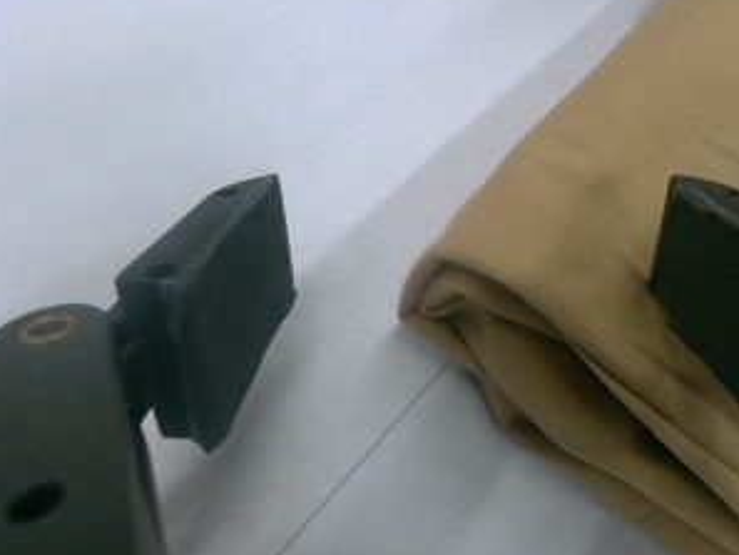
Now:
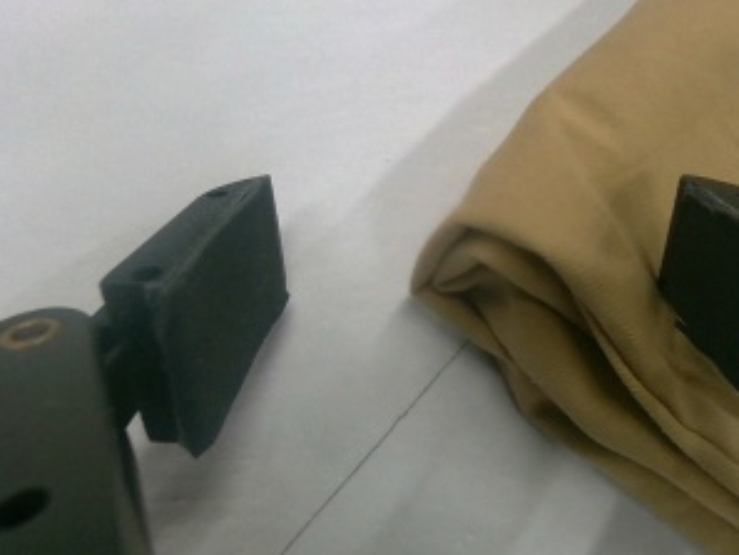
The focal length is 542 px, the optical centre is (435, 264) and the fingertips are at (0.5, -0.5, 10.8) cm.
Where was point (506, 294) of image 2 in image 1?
[483, 320]
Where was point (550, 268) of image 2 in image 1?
[522, 294]
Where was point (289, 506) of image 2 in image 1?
[288, 510]
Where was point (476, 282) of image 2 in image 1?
[457, 308]
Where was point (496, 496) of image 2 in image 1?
[474, 502]
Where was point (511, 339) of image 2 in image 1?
[488, 359]
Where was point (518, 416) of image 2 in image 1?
[495, 429]
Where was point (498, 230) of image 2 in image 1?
[473, 264]
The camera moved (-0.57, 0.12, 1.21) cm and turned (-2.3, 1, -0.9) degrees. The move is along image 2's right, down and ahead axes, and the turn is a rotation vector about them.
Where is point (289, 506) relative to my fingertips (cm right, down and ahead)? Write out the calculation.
Same point in image 1: (288, 510)
Lens distortion: small
With the camera's turn undone = (288, 510) rotated by (2.3, -1, 0.9) degrees = (277, 483)
Disparity in y = 483 − 506 = -23 px
Pixels from centre = 483 − 264 = 219 px
Depth = (focal length × move down − pixels from centre × move ahead) / disparity = (542 × 0.12 − 219 × 1.21) / (-23) = (65.04 − 264.99) / (-23) = -199.95 / (-23) = 8.7 cm
Right of the camera = (x − centre x) × depth / focal length = (289 − 435) × 8.7 / 542 = -2.3 cm
Down from the camera = (y − centre y) × depth / focal length = (506 − 264) × 8.7 / 542 = 3.9 cm
Offset = (right, down, depth) − fingertips = (-2.3, 3.9, 8.7) − (0.5, -0.5, 10.8) = (-2.8, 4.4, -2.1) cm
If I closed now, would that point be between the fingertips? no
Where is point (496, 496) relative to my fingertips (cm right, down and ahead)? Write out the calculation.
Same point in image 1: (474, 502)
Lens distortion: small
With the camera's turn undone = (474, 502) rotated by (2.3, -1, 0.9) degrees = (460, 477)
Disparity in x = 460 − 496 = -36 px
Pixels from centre = 460 − 435 = 25 px
Depth = (focal length × move right − pixels from centre × move ahead) / disparity = (542 × (-0.57) − 25 × 1.21) / (-36) = (-308.94 − 30.25) / (-36) = -339.19 / (-36) = 9.4 cm
Right of the camera = (x − centre x) × depth / focal length = (496 − 435) × 9.4 / 542 = 1.1 cm
Down from the camera = (y − centre y) × depth / focal length = (496 − 264) × 9.4 / 542 = 4.0 cm
Offset = (right, down, depth) − fingertips = (1.1, 4.0, 9.4) − (0.5, -0.5, 10.8) = (0.6, 4.5, -1.4) cm
If I closed now, would that point be between the fingertips? no
